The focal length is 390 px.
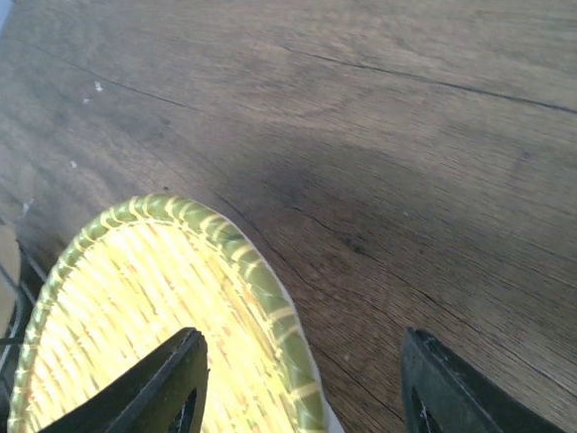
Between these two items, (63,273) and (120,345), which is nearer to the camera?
(120,345)

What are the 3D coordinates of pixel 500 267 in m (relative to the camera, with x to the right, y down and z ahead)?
(0.070, 0.017, 0.126)

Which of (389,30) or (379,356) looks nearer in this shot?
(379,356)

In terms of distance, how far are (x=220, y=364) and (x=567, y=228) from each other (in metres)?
0.12

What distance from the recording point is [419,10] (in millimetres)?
166

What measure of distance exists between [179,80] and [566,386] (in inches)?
10.30

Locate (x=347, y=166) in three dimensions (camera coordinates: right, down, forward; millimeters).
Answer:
(26, -22, 170)

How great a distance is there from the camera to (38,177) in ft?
1.22

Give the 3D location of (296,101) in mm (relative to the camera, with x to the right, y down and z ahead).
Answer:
(4, -59, 197)

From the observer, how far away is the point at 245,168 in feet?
0.68

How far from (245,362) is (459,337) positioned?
2.82 inches

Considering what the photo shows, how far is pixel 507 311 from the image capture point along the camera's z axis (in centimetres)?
12.2

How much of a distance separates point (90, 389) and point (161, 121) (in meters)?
0.17

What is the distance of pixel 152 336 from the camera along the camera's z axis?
157 mm

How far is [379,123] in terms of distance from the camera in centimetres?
16.5

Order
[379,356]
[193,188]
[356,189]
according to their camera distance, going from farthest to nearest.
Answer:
[193,188], [356,189], [379,356]

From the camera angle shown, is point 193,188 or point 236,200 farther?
point 193,188

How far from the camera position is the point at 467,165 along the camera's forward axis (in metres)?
0.14

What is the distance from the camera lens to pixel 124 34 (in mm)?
332

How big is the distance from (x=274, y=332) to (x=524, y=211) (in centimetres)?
9.0

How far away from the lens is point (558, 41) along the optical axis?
13.0 centimetres

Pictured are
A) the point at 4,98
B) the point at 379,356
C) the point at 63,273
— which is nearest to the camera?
the point at 379,356

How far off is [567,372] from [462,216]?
5.6cm
